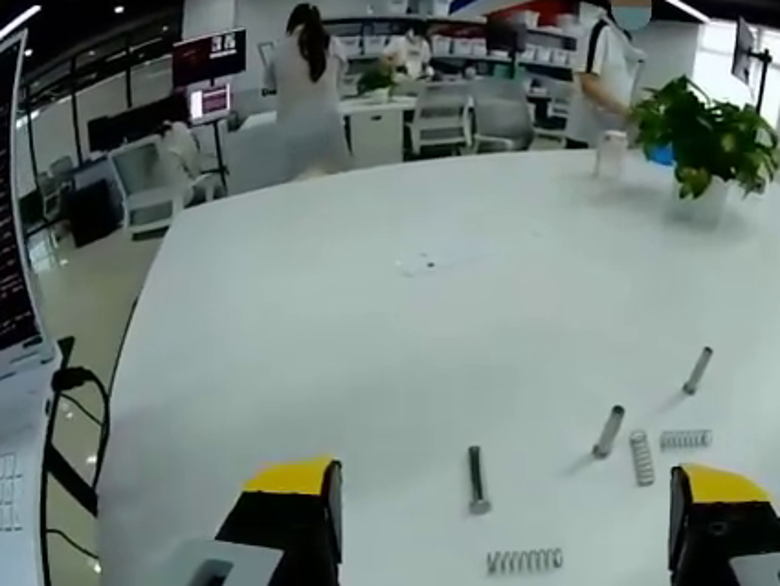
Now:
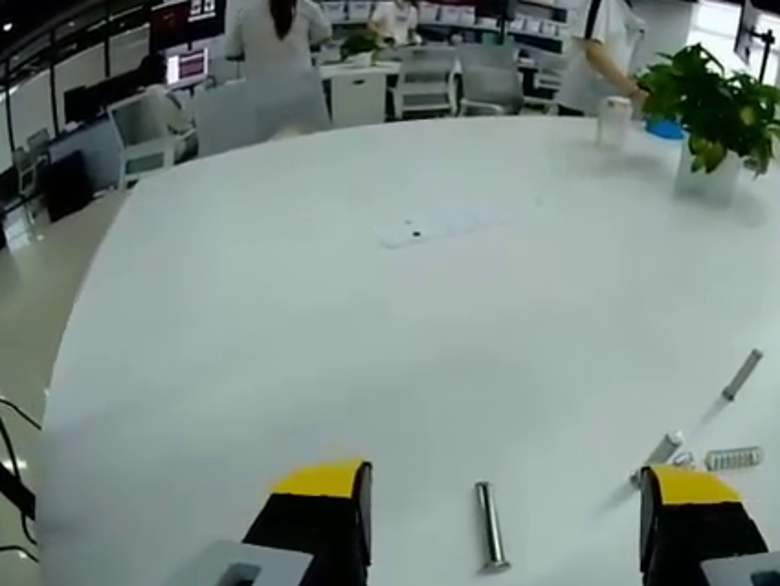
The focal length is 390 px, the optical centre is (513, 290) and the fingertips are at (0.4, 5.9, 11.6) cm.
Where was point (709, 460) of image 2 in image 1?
[663, 439]
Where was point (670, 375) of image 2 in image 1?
[637, 372]
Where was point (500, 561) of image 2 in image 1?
[483, 503]
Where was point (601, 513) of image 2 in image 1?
[567, 472]
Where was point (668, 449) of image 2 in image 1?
[616, 420]
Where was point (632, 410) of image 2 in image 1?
[601, 398]
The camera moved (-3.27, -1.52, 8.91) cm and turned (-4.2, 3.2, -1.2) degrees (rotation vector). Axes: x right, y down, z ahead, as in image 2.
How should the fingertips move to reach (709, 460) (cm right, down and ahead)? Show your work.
Match in image 1: (663, 439)
Lens distortion: too large to triangulate
Depth by eye ~ 25.3 cm
Right of the camera ~ 15.1 cm
Down from the camera ~ 13.1 cm
Offset = (right, down, depth) - fingertips = (15.1, 13.1, 25.3) - (0.4, 5.9, 11.6) = (14.7, 7.2, 13.7) cm
Between the fingers? no
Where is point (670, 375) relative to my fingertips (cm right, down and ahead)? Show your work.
Match in image 1: (637, 372)
Lens distortion: too large to triangulate
Depth by eye ~ 33.3 cm
Right of the camera ~ 14.5 cm
Down from the camera ~ 7.8 cm
Offset = (right, down, depth) - fingertips = (14.5, 7.8, 33.3) - (0.4, 5.9, 11.6) = (14.1, 1.9, 21.7) cm
Between the fingers? no
